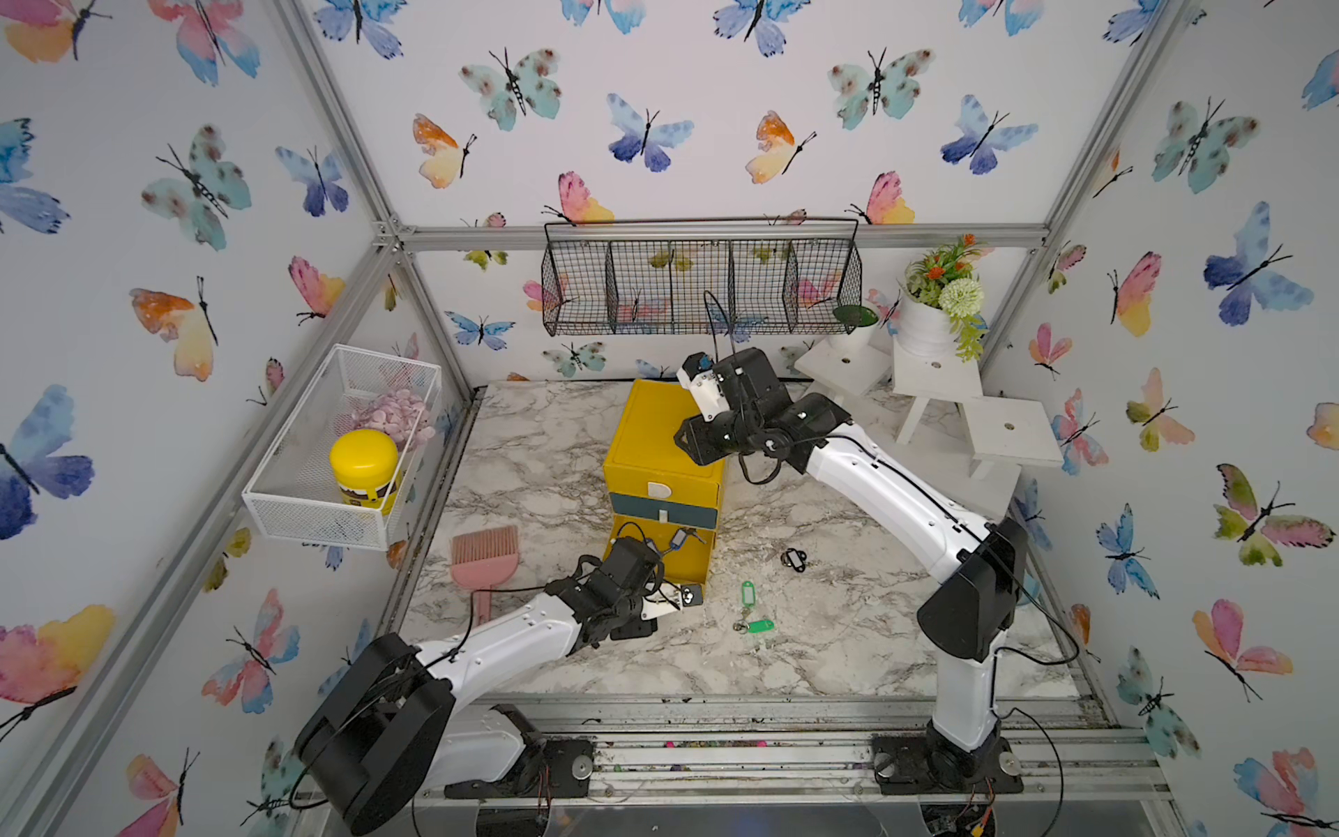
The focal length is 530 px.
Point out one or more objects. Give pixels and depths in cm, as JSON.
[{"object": "green tag key bunch", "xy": [749, 590], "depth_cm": 92.8}, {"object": "black key ring bunch", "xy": [794, 558], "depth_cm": 96.3}, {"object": "yellow lidded jar", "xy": [364, 462], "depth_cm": 64.6}, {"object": "pink flower bunch", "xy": [399, 414], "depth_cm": 70.1}, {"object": "small white pot green plant", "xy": [855, 322], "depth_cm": 105.7}, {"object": "white tiered step shelf", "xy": [977, 447], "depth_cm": 92.9}]
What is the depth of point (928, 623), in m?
0.534
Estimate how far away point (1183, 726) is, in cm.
71.7
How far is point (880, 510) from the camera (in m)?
0.536
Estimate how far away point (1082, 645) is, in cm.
90.5
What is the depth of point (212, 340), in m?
0.638
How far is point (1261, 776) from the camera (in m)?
0.614
